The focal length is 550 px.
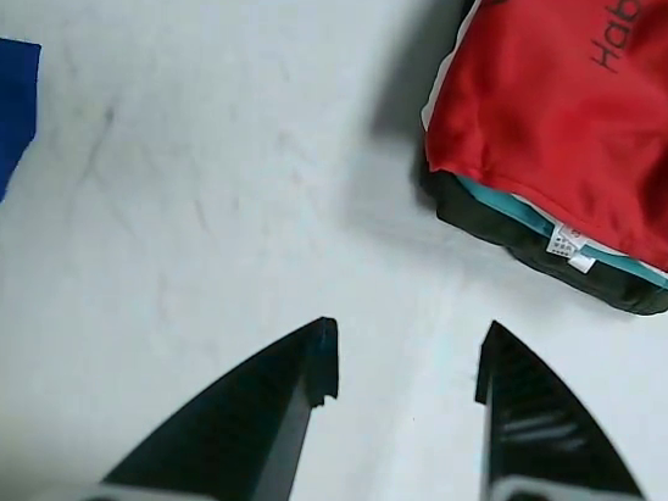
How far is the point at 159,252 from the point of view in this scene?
11.15 inches

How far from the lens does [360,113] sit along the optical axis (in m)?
0.303

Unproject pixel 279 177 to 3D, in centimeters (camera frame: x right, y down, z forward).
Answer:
(-2.9, -3.9, 29.4)

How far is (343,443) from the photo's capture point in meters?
0.285

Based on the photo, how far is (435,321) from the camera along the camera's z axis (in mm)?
297

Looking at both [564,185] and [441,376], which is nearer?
[564,185]

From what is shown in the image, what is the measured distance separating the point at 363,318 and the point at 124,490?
21.9cm

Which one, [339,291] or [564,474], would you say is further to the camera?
[339,291]

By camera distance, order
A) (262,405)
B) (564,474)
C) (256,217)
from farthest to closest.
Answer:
(256,217)
(262,405)
(564,474)

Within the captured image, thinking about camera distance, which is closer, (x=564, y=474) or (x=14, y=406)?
(x=564, y=474)

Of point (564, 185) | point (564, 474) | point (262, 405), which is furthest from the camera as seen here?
point (564, 185)

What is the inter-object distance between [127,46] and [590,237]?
24.8cm

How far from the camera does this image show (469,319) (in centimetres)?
29.9

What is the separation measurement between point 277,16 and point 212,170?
92 millimetres

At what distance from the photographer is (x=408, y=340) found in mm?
294

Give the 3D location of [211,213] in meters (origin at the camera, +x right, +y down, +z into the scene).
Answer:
(-0.063, -0.019, 0.288)

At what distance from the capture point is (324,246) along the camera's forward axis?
29.3 centimetres

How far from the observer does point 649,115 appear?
0.256 metres

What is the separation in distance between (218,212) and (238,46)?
9.0cm

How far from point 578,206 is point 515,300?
7.6cm

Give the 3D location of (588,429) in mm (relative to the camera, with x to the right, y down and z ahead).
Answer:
(44, 31, 92)

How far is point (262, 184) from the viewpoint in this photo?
0.293m

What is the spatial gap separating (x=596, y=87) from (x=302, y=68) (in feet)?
0.491
